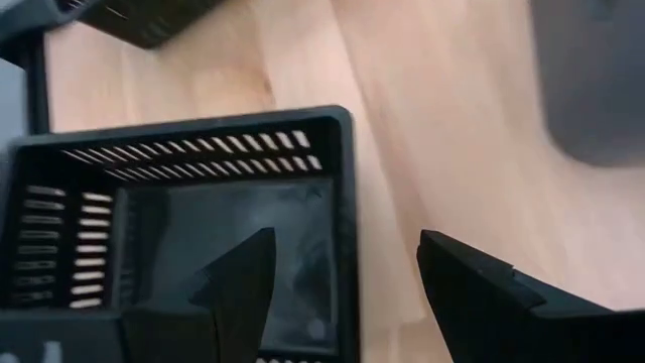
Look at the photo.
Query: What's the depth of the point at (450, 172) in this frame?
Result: Roughly 159 mm
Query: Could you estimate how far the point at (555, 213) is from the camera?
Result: Roughly 146 mm
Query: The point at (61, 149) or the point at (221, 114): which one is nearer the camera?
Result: The point at (61, 149)
